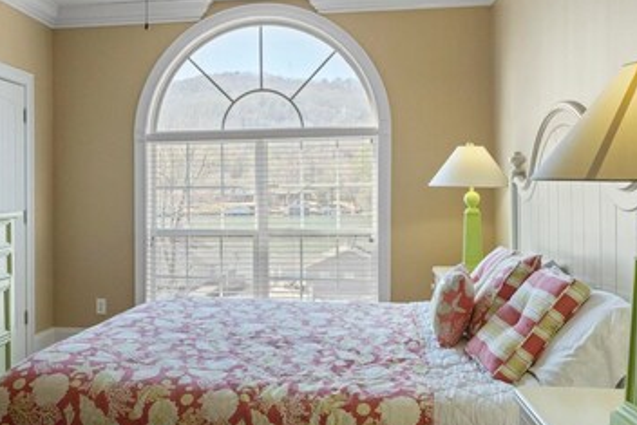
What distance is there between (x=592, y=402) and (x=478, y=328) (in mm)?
816

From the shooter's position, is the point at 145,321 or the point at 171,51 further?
the point at 171,51

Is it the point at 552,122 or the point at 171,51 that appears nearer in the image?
the point at 552,122

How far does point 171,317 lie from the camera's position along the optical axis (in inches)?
109

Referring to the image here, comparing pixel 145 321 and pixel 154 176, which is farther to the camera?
pixel 154 176

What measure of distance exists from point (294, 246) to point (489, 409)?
9.55 ft

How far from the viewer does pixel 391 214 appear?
177 inches

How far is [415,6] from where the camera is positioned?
4468mm

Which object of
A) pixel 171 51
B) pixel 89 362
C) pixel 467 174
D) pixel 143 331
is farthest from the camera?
pixel 171 51

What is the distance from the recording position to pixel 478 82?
448cm

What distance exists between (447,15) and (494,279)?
2.56 m

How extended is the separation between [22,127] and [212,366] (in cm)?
304

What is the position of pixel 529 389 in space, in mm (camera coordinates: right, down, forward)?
(519, 444, 1638)

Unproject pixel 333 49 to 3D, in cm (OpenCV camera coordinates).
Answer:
(10, -120, 458)

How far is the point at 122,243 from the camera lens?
4.64m

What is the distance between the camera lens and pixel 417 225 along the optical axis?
4.49 metres

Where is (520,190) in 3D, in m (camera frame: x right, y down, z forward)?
(1.07, -0.12, 3.51)

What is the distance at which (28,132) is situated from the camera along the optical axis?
169 inches

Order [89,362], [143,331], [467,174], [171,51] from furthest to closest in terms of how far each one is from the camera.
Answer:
[171,51]
[467,174]
[143,331]
[89,362]

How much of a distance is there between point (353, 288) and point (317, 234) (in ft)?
1.56

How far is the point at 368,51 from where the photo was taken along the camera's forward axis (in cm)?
451

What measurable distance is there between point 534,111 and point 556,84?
15.7 inches

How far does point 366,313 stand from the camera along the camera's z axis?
3.01 meters
